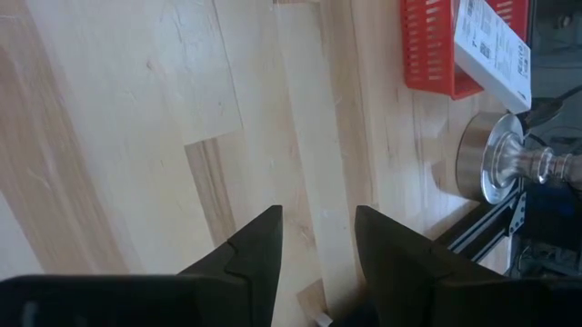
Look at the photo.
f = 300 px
Estimate the distance from the camera to the red basket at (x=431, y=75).
It's about 0.271 m away.
Which horizontal and vertical shift centers the end effector on the red basket?
I'd say 0.118 m to the right and 0.038 m up.
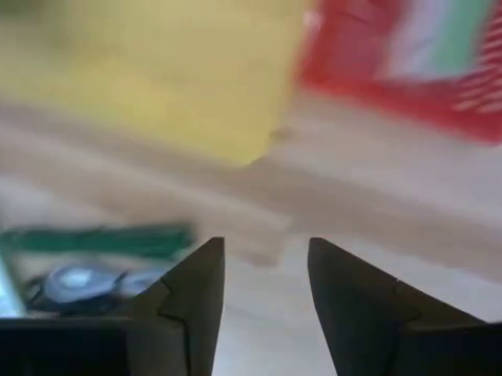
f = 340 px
Estimate the distance from the camera to the red basket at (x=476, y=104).
It's about 0.176 m away.
Which horizontal and vertical shift centers the end effector on the red basket?
I'd say 0.115 m to the right and 0.036 m up.
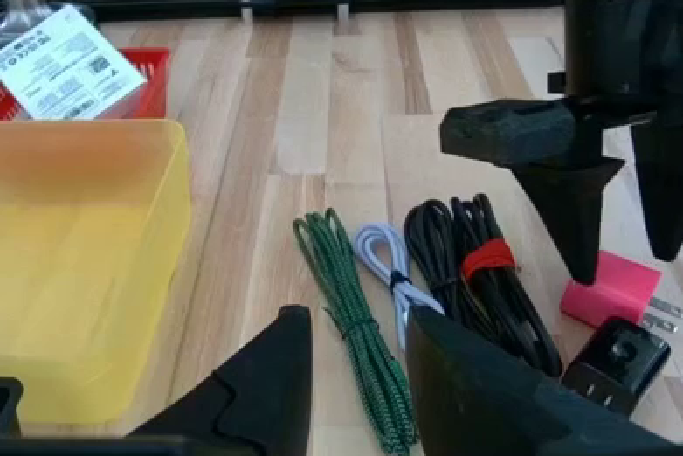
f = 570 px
Estimate the distance from the camera to the black plug.
It's about 0.261 m away.
Which horizontal and vertical shift centers the end effector on the black plug?
I'd say 0.132 m to the right and 0.089 m down.
